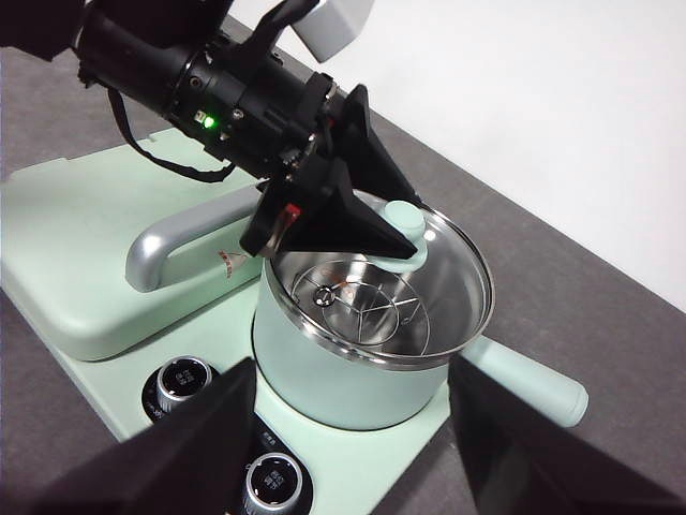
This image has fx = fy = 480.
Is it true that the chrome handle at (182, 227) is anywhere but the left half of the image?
No.
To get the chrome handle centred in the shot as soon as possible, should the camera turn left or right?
Left.
